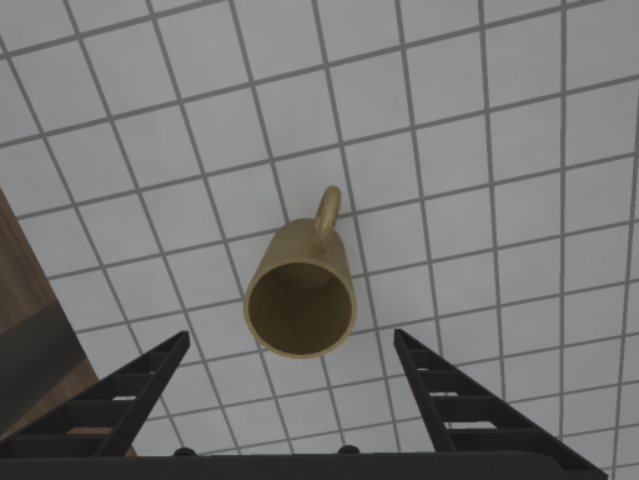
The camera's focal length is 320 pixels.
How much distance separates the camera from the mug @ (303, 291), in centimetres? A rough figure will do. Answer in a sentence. I'd say 27 centimeters.
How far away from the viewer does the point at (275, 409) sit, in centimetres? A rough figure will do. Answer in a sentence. It's roughly 32 centimeters from the lens.
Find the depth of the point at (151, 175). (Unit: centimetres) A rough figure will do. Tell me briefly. 25 centimeters or so.
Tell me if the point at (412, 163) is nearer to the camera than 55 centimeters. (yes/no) yes
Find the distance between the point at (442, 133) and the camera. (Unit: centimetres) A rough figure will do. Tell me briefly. 24 centimeters.
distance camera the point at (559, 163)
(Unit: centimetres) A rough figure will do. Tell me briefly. 25 centimeters from the camera.
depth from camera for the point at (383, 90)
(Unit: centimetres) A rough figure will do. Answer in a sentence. I'd estimate 24 centimeters.
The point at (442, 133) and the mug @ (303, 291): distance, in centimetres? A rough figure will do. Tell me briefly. Estimated: 17 centimeters.
